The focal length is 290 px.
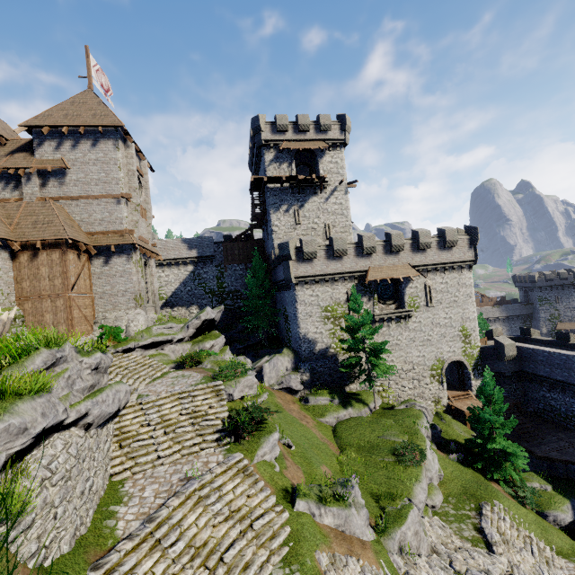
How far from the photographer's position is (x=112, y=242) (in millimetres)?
21656

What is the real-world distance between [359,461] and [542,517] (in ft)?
40.4

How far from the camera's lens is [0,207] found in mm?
19172

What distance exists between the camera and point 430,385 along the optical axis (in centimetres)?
2941

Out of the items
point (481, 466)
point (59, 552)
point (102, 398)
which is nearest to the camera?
point (59, 552)

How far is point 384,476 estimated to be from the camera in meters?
16.9

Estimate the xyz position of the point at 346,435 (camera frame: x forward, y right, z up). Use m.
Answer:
(21.27, 4.35, -10.93)

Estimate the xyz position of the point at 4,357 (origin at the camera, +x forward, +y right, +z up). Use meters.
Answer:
(8.55, -8.43, -2.07)

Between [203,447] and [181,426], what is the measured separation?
1.56m

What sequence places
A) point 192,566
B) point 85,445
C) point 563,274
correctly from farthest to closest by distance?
point 563,274, point 85,445, point 192,566

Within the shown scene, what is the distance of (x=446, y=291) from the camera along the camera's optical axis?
99.0 ft

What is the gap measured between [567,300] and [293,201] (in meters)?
69.9

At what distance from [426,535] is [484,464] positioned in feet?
38.5

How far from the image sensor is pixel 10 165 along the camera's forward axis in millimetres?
20703

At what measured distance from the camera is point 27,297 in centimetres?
1817

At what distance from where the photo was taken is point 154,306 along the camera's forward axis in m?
26.5

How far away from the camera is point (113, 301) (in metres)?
21.9

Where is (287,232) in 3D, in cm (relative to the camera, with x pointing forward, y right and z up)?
(3312, 5, 637)

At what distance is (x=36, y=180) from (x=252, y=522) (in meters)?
26.1

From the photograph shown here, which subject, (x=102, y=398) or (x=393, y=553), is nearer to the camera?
(x=102, y=398)

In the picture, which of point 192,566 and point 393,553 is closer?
point 192,566

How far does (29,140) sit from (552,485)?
154 ft

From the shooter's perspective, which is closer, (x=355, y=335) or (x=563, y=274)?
(x=355, y=335)
